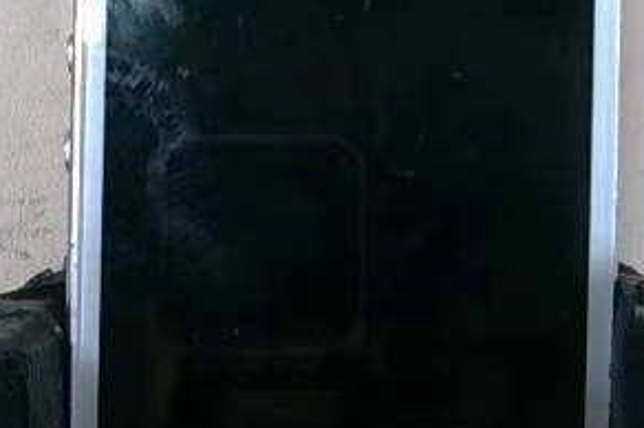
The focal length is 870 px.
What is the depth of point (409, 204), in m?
0.089
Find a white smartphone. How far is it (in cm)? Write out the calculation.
Pixel: (347, 18)
Edges: (71, 265), (614, 277)
Apparent span = sqrt((614 - 71)**2 + (277 - 265)**2) = 543 px
Physical span ~ 5.6 cm
Distance = focal length * physical span / apparent span = 870 * 5.6 / 543 = 9.0 cm
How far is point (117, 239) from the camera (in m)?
0.088
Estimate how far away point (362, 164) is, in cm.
8.9
